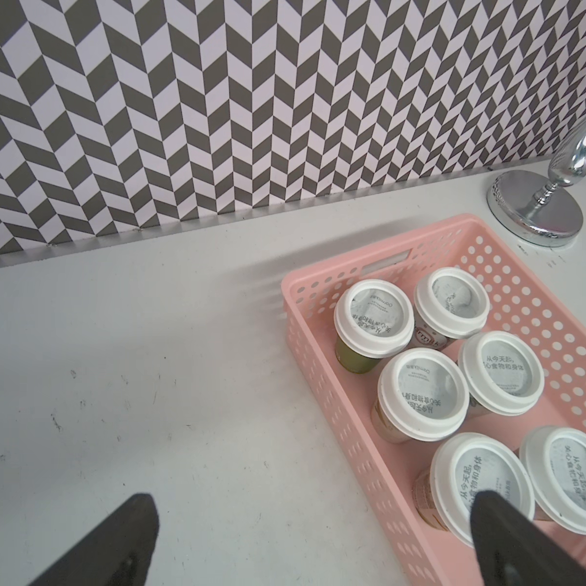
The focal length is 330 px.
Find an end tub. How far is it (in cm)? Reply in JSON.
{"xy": [351, 357], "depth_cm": 31.5}
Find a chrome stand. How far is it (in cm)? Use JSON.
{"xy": [536, 213], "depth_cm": 51.6}
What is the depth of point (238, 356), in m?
0.344
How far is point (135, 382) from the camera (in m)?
0.316
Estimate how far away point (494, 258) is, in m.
0.371
